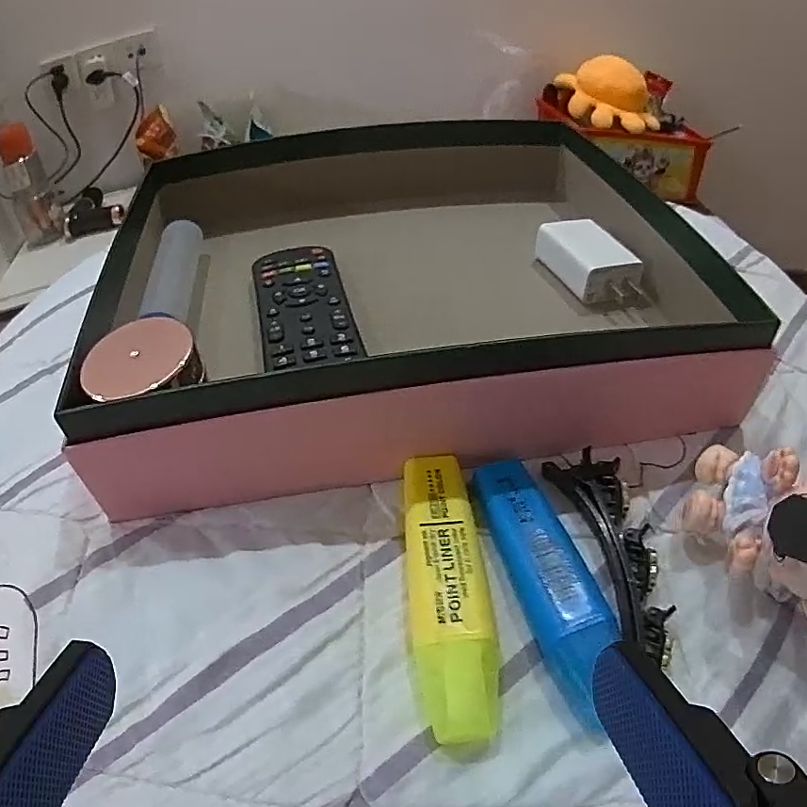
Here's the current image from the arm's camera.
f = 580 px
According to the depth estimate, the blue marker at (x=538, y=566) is 7 inches from the camera.
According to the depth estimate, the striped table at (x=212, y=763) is 6 inches from the camera.
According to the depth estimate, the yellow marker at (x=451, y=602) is 7 inches from the camera.
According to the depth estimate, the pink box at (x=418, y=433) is 8 inches from the camera.
